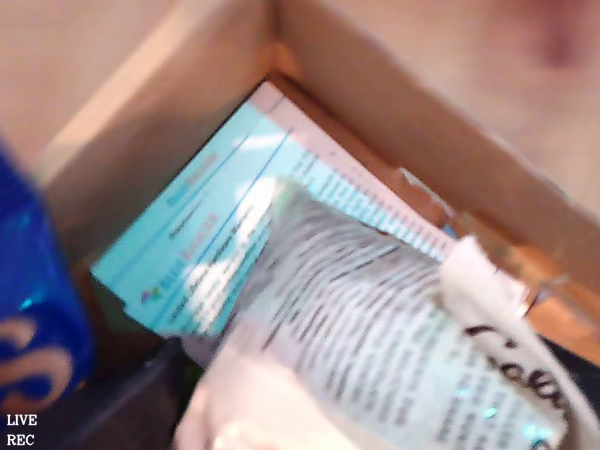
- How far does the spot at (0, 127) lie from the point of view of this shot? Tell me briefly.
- Maybe 17.9 centimeters.
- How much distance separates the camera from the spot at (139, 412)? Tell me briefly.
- Its depth is about 10.9 centimeters.
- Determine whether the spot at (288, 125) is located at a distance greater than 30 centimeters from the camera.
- no
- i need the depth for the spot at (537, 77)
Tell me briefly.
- Roughly 18.3 centimeters.
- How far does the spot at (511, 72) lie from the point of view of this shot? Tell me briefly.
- Estimated at 18.3 centimeters.
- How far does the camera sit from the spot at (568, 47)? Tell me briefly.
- Depth: 18.4 centimeters.
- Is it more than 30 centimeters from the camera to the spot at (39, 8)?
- no
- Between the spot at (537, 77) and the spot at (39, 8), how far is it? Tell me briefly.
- Roughly 16.1 centimeters.
